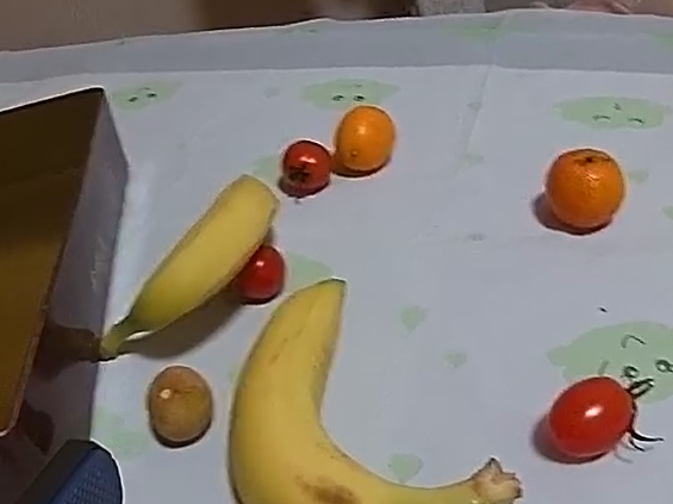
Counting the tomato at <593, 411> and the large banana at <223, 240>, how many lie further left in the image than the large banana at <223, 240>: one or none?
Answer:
None
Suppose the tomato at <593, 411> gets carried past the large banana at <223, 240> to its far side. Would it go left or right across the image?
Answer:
Left
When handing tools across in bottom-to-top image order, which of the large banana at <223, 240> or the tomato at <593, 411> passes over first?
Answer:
The tomato
